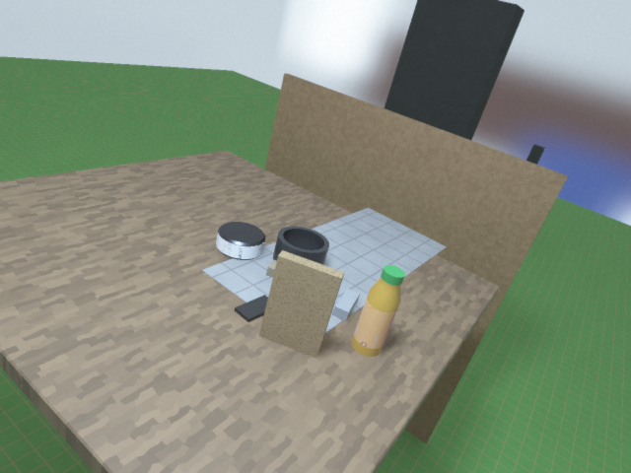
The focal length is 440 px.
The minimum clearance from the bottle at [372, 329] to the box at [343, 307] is 3.3 cm.
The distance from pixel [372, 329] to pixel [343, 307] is 8.6 cm.
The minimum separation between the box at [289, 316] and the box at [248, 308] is 2.2 cm.
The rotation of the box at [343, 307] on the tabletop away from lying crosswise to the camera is 68 degrees.
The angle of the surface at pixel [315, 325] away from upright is 0 degrees.
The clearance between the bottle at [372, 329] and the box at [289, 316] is 5.5 cm.
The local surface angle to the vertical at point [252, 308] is 90 degrees.
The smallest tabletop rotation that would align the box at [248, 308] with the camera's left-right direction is 49 degrees.
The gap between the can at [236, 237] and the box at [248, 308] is 10.4 cm.
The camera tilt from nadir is 64 degrees.
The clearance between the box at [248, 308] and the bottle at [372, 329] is 12.0 cm.
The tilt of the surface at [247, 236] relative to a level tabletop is 0 degrees.
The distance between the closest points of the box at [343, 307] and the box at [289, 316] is 8.8 cm.
